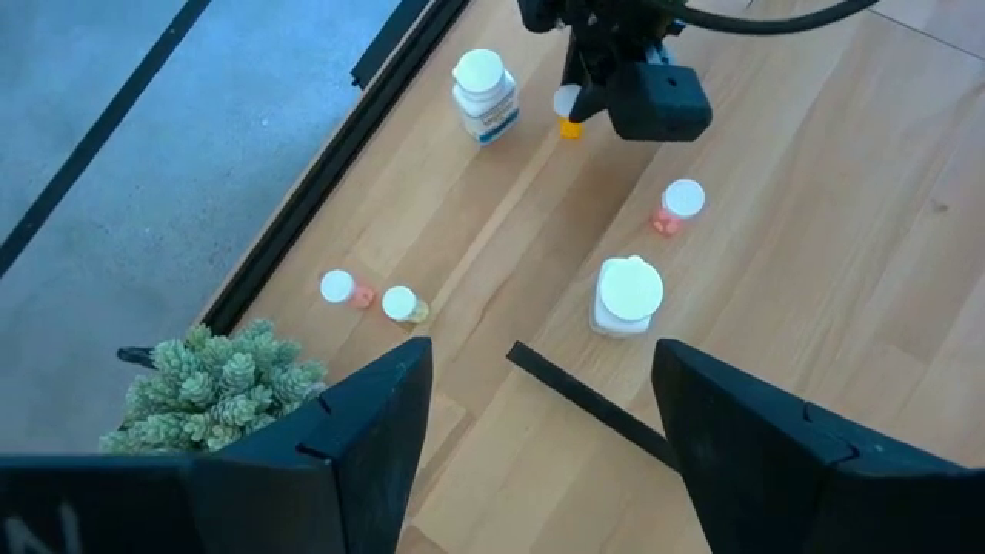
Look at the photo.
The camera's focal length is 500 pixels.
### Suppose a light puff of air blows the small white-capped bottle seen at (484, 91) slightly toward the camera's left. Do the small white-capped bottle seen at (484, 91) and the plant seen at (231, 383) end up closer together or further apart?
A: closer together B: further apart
A

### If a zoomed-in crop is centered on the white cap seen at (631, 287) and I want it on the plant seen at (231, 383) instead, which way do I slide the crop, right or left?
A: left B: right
A

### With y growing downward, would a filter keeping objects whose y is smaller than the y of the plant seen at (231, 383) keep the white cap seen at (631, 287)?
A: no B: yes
B

